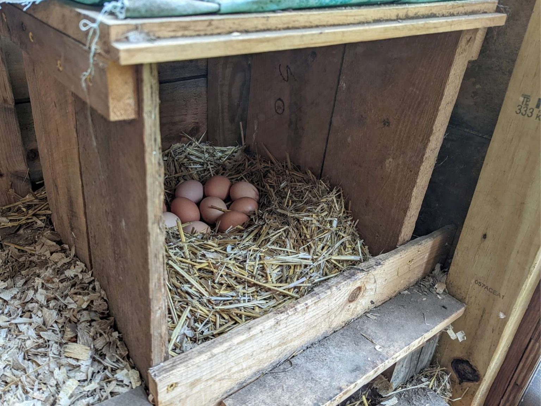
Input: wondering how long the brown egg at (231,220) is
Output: 5.2cm
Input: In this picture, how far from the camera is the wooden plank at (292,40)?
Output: 85.6cm
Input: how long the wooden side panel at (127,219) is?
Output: 38.8cm
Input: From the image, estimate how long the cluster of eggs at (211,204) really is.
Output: 16.7cm
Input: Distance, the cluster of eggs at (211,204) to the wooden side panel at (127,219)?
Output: 36.5cm
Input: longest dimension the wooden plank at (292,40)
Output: 45.2cm
